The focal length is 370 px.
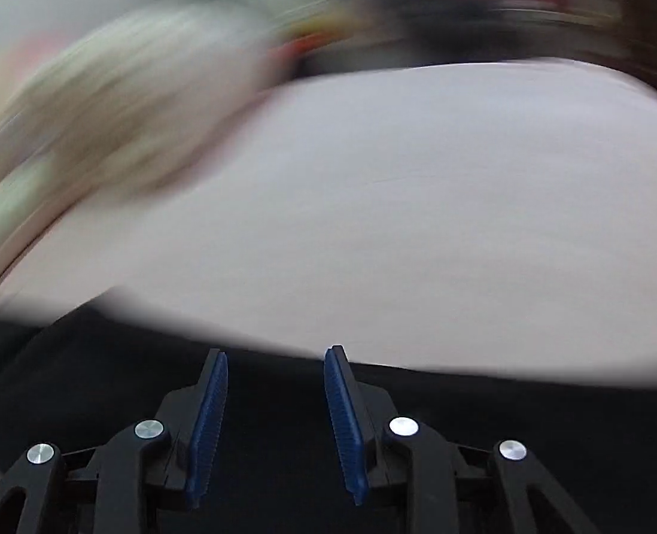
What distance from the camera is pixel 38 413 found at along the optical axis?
0.777 ft

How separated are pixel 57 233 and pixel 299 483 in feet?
2.334

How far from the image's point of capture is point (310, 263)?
0.374m

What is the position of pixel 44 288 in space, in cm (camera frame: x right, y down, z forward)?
(-43.9, 3.5, 45.0)

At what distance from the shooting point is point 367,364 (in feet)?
0.856

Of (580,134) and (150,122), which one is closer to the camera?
(580,134)

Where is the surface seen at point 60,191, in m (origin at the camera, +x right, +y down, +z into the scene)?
(-0.634, -0.185, 0.698)

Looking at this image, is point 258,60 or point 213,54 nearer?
point 213,54

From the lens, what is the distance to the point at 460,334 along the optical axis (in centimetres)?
26.2

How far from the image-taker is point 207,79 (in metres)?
0.784

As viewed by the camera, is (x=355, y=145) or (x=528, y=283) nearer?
(x=528, y=283)

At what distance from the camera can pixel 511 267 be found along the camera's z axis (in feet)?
0.987

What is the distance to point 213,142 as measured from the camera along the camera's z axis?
0.772 metres

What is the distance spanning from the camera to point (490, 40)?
1.223m

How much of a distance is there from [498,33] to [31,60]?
205.4 cm

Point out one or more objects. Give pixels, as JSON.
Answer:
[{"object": "black pants", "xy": [596, 444]}]

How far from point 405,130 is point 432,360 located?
0.445 meters

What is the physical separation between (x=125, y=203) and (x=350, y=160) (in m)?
0.431
